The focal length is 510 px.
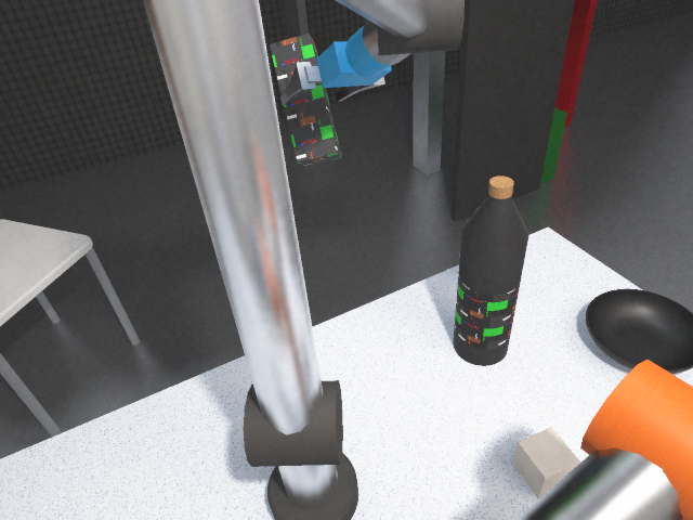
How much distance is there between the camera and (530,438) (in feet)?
2.124

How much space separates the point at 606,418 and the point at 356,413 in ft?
1.458

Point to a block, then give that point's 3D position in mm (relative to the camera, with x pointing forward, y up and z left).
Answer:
[544, 460], at (623, -247, -243)

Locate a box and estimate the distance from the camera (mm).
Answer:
[306,106], 833 mm

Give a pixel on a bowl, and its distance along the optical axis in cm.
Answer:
(642, 329), 83.1 cm

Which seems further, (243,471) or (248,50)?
(243,471)

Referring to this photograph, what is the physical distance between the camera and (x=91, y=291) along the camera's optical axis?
2.052 metres

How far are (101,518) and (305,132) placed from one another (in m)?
0.630

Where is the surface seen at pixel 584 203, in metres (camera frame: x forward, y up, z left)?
(2.255, 0.253, -1.059)

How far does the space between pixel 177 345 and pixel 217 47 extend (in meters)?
1.642

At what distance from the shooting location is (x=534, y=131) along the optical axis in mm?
2136

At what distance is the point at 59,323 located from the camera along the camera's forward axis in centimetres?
192.4

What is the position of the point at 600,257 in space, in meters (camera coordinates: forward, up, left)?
(1.968, 0.011, -0.988)

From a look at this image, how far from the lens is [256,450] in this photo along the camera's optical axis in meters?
0.518

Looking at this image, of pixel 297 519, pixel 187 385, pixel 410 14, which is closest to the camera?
pixel 410 14

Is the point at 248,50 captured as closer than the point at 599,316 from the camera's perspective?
Yes

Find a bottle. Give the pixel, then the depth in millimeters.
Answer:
(489, 276), 687 millimeters

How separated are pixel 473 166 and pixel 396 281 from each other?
58.5cm

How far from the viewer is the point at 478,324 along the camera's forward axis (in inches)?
29.56

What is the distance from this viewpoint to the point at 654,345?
80.5 cm

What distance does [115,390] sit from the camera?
1.656 m
